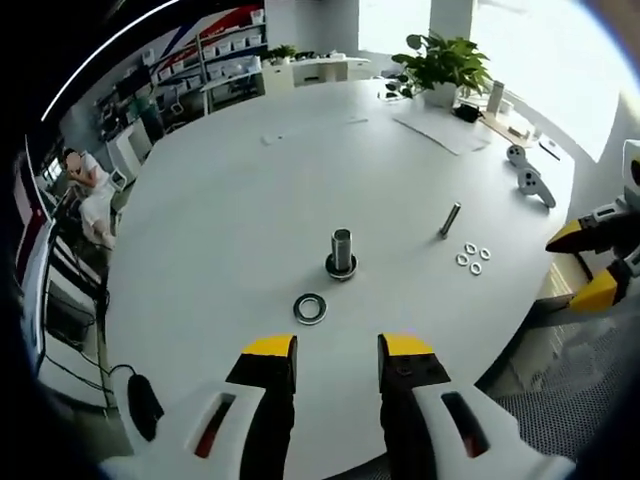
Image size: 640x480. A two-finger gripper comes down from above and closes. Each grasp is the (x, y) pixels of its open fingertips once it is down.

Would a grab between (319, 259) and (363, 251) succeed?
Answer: Yes

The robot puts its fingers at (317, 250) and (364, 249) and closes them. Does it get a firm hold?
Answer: Yes

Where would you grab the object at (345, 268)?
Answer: [[321, 254], [360, 253]]

